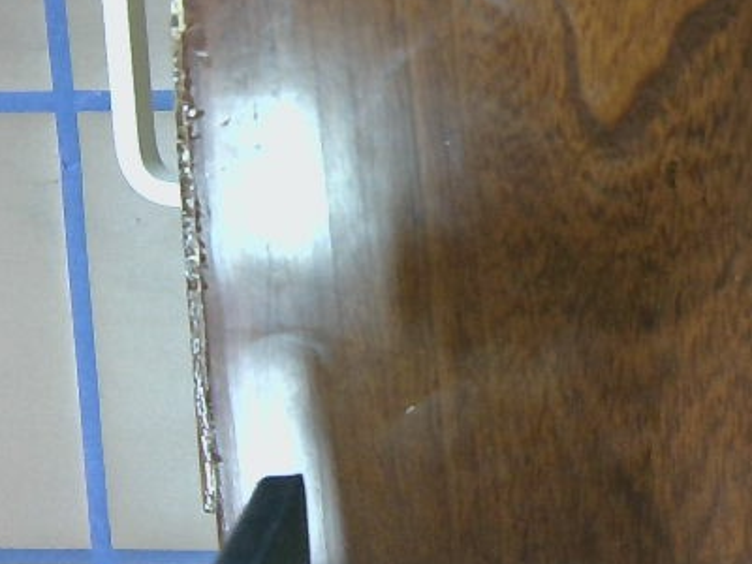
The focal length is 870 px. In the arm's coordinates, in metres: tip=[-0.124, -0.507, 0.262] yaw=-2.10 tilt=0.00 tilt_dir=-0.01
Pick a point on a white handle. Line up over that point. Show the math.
White handle: at (128, 4)
Where the gripper would land: (551, 381)
Gap right in the picture ≈ -0.124 m
Gap up in the picture ≈ 0.100 m
Picture right, in the arm's axes = (cos(yaw), sin(yaw)) = (cos(-2.10), sin(-2.10)) = (-0.505, -0.863)
Picture up, in the arm's axes = (-sin(yaw), cos(yaw)) = (0.863, -0.505)
Move = gap right · picture right + gap up · picture up = -0.124 · (-0.505, -0.863) + 0.100 · (0.863, -0.505) = (0.149, 0.057) m
Goal = tip + move = (-0.124, -0.507) + (0.149, 0.057) = (0.025, -0.450) m
Length of the move = √(0.149² + 0.057²) = 0.160 m
Lined up already (within 0.02 m)? 0.160 ≥ 0.02, so no
